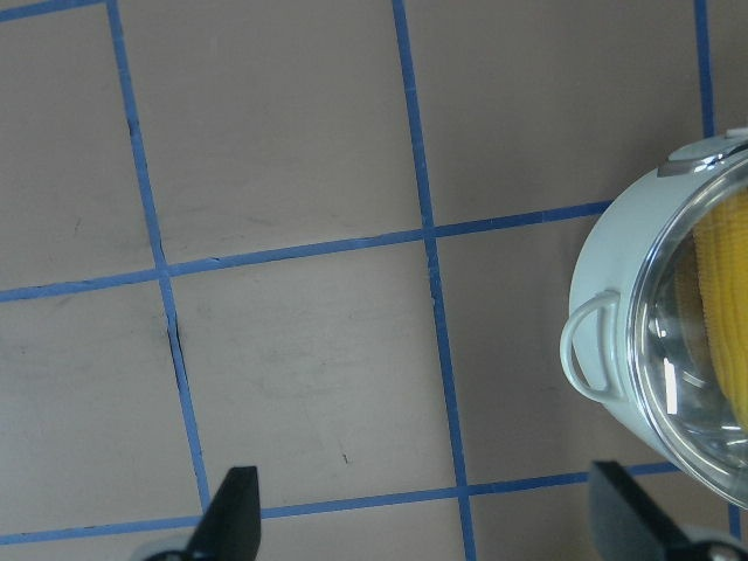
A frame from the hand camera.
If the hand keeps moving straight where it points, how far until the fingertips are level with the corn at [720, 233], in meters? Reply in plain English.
Looking down the gripper's axis, the fingertips are behind the corn at [720, 233] by 0.215 meters.
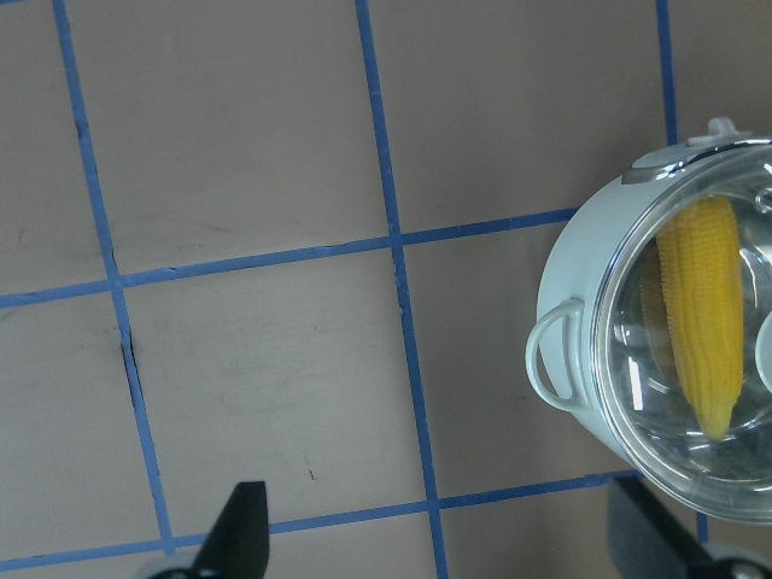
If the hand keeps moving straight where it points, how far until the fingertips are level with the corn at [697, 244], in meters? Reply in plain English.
Looking down the gripper's axis, the fingertips are behind the corn at [697, 244] by 0.226 meters.
